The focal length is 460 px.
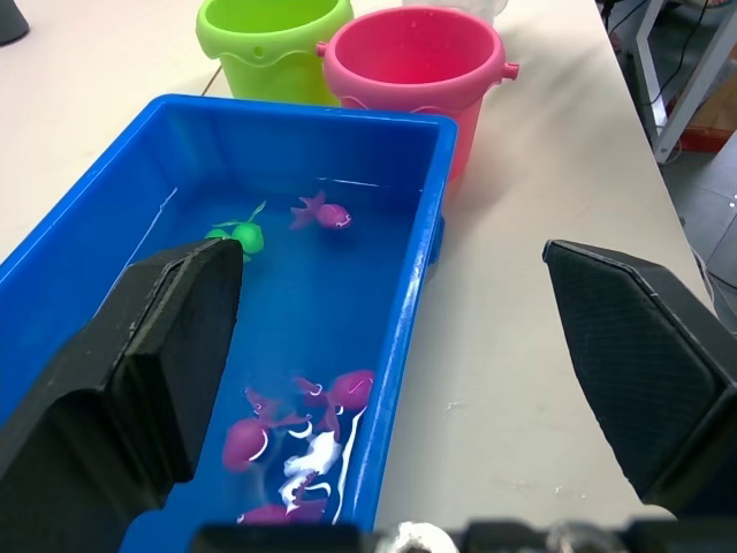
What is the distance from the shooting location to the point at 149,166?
28.1cm

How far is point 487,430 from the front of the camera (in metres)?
0.22

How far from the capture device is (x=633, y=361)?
0.07 metres

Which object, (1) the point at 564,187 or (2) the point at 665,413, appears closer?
(2) the point at 665,413

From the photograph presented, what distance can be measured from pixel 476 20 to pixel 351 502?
29.6 centimetres

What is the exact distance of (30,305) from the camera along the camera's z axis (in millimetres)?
218

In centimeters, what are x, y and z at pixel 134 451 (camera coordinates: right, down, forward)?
(-3.1, 2.4, 6.0)

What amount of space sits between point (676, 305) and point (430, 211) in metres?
0.15

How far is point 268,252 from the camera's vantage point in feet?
0.95

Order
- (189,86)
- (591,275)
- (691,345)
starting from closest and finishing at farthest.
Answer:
(691,345), (591,275), (189,86)

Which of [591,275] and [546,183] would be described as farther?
[546,183]

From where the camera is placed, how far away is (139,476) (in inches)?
2.48

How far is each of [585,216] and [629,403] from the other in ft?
0.88

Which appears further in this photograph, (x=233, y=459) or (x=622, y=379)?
(x=233, y=459)

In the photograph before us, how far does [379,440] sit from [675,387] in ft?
0.35

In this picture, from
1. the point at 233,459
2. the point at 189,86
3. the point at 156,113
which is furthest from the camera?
the point at 189,86

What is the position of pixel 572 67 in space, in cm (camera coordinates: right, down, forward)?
(19.5, -19.6, 42.6)

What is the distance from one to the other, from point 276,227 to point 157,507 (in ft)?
0.81

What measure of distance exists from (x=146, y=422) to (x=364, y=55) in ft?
1.01

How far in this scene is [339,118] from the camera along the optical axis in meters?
0.27

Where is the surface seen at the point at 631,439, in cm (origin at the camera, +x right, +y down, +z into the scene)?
(4.2, 2.6, 7.1)

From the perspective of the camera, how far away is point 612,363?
76mm

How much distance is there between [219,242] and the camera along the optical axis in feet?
0.28
